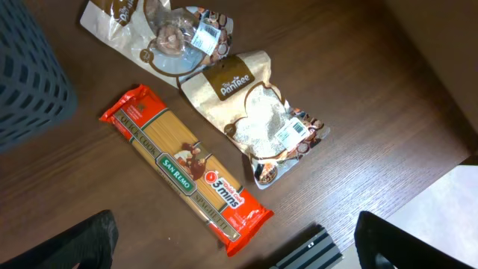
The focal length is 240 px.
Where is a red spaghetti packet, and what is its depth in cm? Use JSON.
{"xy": [231, 212], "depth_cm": 38.5}
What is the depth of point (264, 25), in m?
0.459
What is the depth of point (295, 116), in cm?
41.6
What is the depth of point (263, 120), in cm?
42.2
